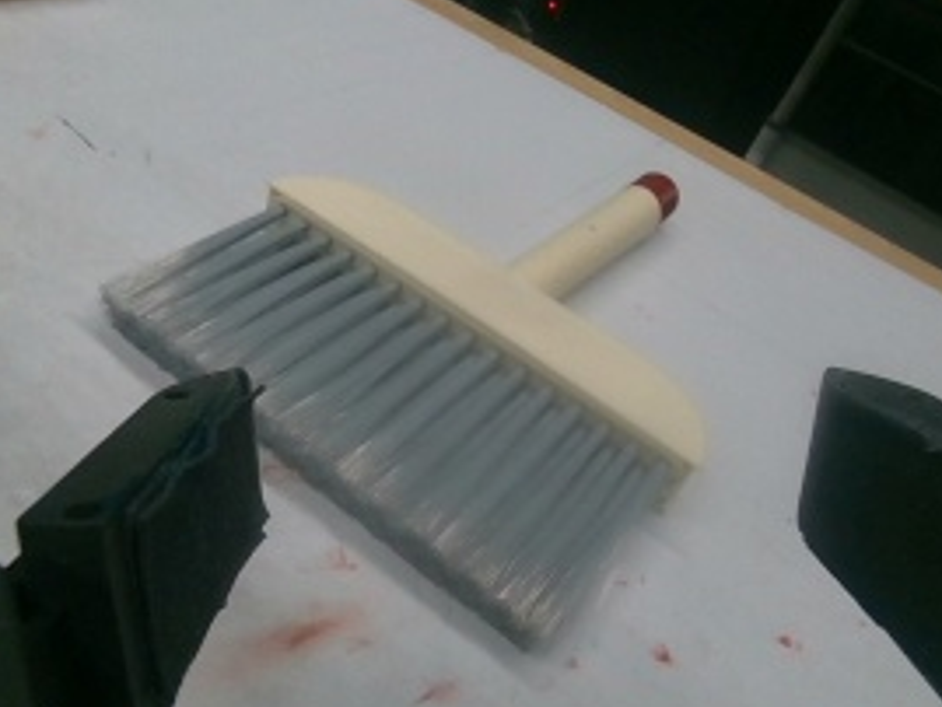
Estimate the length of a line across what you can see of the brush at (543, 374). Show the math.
True size ≈ 15.4 cm
Opposite edges: (300, 178), (682, 486)
Apparent size = √((682 - 300)² + (486 - 178)²) = 491 px
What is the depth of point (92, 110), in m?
0.29
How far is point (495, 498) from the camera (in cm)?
18.9
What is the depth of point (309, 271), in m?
0.23
